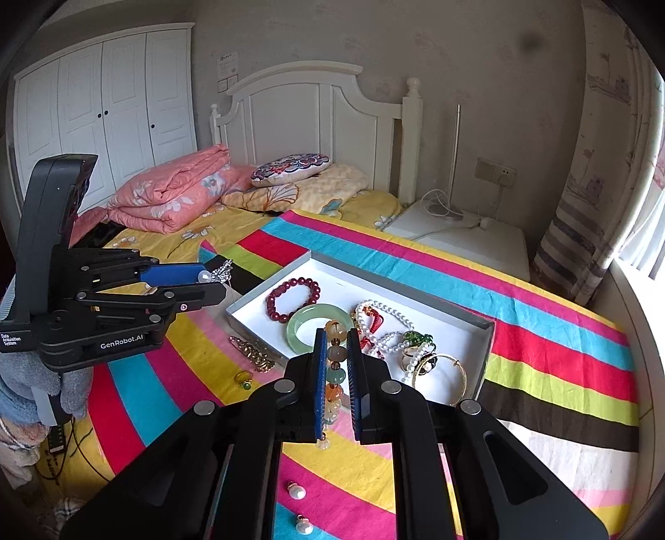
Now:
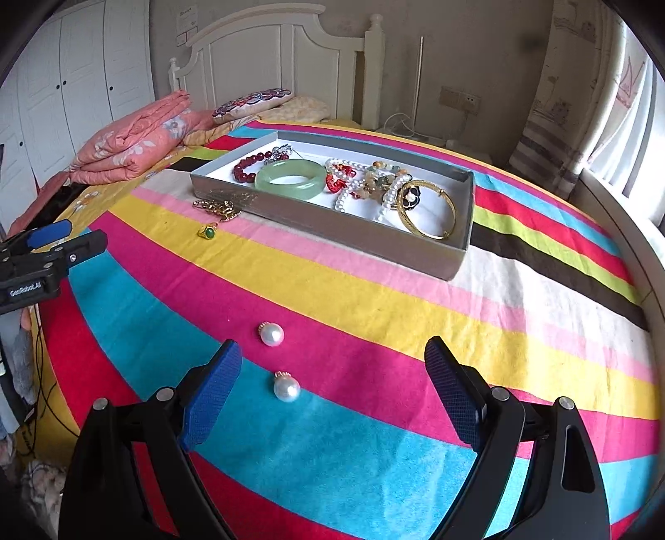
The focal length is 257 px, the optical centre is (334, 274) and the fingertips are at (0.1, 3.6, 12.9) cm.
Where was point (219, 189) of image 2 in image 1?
[253, 339]
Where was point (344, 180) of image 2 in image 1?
[370, 338]
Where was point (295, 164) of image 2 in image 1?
[326, 310]
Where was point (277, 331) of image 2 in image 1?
[301, 491]
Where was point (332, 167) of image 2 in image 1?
[360, 313]
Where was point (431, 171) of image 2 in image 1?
[454, 317]
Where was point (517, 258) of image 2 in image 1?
[512, 419]
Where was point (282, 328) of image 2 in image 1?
[305, 489]
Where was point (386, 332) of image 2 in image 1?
[379, 495]
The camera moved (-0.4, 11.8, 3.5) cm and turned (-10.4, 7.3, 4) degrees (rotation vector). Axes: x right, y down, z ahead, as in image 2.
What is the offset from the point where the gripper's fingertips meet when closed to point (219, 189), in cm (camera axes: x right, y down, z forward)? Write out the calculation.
Same point in image 1: (253, 339)
Lens distortion: too large to triangulate
Depth by eye ~ 23.5 cm
Right of the camera ~ -11.8 cm
Down from the camera ~ -8.8 cm
From the fingertips = (right, down, depth) - fingertips = (-11.8, -8.8, 23.5) - (0.1, 3.6, 12.9) = (-11.9, -12.4, 10.6) cm
If I closed now, would that point be between the fingertips? no
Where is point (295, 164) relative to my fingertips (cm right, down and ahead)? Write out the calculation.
Same point in image 1: (326, 310)
Lens distortion: too large to triangulate
Depth by eye ~ 28.1 cm
Right of the camera ~ -4.6 cm
Down from the camera ~ -13.0 cm
From the fingertips = (right, down, depth) - fingertips = (-4.6, -13.0, 28.1) - (0.1, 3.6, 12.9) = (-4.7, -16.6, 15.2) cm
If I closed now, would that point be between the fingertips? no
